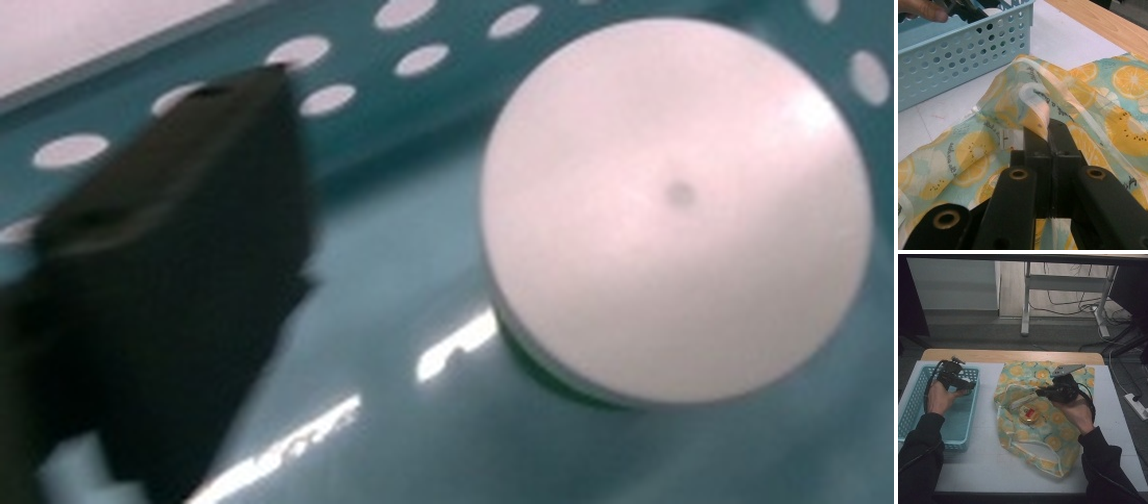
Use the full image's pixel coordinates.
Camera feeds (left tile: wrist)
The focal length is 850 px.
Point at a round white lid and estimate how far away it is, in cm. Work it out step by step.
Position in the image: (677, 212)
Opposite edges: (482, 212), (868, 212)
Apparent size = 868 - 482 = 386 px
Physical size ≈ 4.0 cm
Depth = focal length × physical size / apparent size = 850 × 4.0 / 386 = 8.8 cm
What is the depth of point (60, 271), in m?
0.06
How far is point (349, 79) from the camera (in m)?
0.12
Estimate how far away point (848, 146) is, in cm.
9.0
